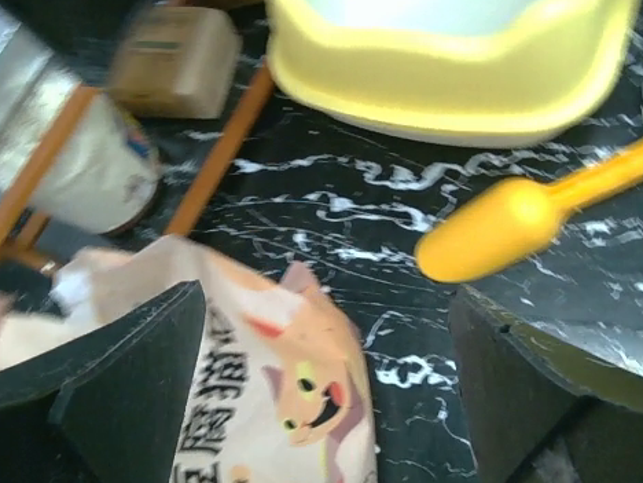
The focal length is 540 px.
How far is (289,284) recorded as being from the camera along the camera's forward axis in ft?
1.520

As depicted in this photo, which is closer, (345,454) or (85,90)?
(345,454)

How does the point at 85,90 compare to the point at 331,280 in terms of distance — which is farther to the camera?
the point at 331,280

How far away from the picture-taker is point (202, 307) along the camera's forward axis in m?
0.152

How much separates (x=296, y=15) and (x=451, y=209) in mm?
204

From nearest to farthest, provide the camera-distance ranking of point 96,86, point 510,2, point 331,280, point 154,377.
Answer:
point 154,377 → point 96,86 → point 331,280 → point 510,2

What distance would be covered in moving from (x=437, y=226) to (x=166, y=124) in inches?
12.60

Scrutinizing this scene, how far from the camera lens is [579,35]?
1.091 feet

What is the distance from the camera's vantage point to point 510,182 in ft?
1.360

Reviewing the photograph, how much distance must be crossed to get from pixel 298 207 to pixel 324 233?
3.9 cm

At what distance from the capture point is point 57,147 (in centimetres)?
40.8

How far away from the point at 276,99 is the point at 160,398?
18.79 inches

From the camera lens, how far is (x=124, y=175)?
484mm

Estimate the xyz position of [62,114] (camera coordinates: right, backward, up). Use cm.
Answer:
(-20.1, -41.4, 9.8)

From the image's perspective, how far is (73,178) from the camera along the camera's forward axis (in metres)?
0.437

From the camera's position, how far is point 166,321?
0.118 meters

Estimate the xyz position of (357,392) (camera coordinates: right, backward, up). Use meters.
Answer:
(0.025, -0.362, -0.101)

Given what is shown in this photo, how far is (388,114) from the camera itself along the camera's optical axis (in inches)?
16.22

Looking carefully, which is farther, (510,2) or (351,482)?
(510,2)

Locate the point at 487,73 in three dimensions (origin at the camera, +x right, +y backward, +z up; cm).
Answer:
(11.0, -35.1, 11.2)

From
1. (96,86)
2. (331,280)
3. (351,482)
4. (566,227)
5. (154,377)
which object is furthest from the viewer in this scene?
(331,280)

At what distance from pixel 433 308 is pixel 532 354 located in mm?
350

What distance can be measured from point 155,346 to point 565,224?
39.3 cm
